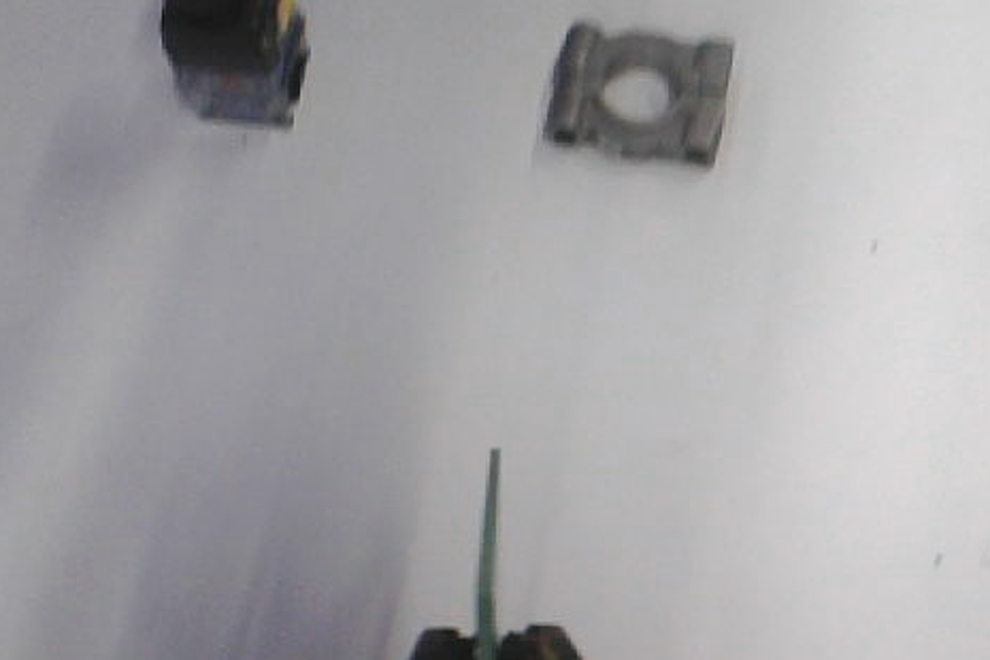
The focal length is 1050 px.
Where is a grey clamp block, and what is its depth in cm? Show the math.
Pixel: (695, 71)
Endpoints: (554, 83), (723, 104)
Apparent size = sqrt((723 - 554)^2 + (104 - 83)^2) = 170 px
Actual size: about 5.2 cm
Distance = focal length * actual size / apparent size = 1050 * 5.2 / 170 = 32.1 cm
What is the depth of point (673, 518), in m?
0.29
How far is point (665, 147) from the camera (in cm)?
32.0
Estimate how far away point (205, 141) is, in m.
0.34
